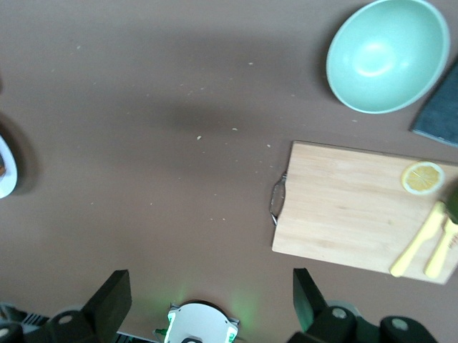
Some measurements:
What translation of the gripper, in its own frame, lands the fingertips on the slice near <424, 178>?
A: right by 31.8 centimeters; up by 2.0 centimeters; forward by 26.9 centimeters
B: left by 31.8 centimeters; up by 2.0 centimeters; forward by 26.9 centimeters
A
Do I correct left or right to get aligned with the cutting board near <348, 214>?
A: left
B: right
B
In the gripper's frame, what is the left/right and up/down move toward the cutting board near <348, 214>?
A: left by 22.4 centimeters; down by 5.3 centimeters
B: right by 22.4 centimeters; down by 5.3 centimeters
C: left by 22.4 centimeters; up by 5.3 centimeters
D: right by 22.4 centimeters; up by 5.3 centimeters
B
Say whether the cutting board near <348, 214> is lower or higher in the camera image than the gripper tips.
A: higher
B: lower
A
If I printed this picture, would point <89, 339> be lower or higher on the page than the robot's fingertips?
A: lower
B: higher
A
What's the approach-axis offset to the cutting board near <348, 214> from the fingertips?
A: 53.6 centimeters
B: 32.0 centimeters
B
